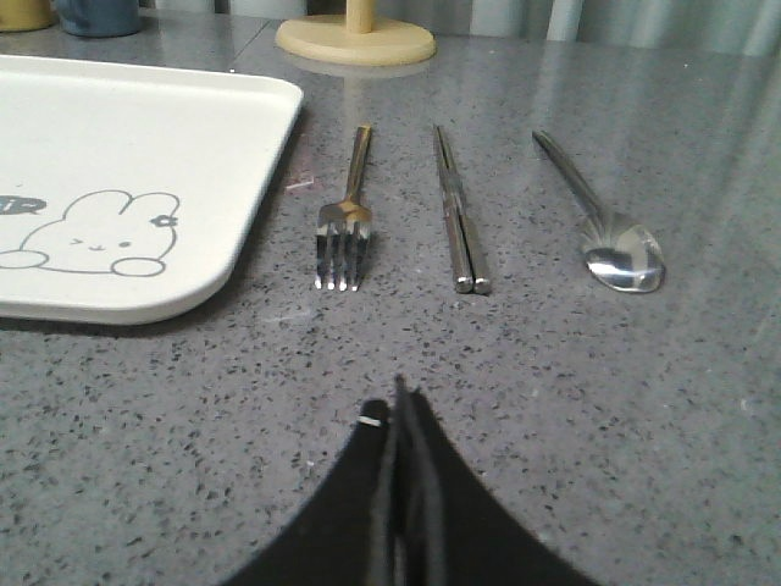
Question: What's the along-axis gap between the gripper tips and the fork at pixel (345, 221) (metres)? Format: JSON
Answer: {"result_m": 0.150}

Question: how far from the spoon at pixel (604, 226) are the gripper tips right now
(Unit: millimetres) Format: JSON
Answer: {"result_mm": 217}

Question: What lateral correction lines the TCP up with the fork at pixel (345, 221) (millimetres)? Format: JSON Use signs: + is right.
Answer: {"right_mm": -22}

